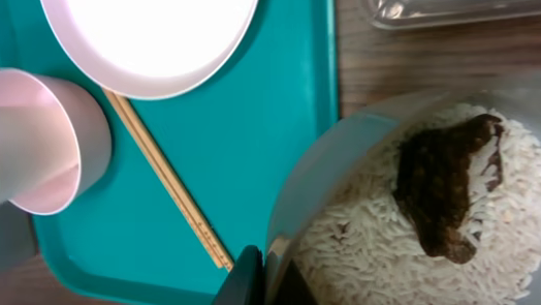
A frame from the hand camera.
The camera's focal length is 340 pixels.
Based on this photo, what's the distance between point (7, 178) and point (86, 52)? (Unit: millimeters) Digits only.

110

hey which is further back, point (407, 49) or point (217, 272)

point (217, 272)

What's the distance to point (243, 136) from the camera position? (Unit: millimeters) Digits only.

255

is point (7, 178) nearer to camera compared to point (86, 52)

Yes.

Looking at this photo, is point (150, 169) or point (373, 40) farther from where the picture was taken?

point (150, 169)

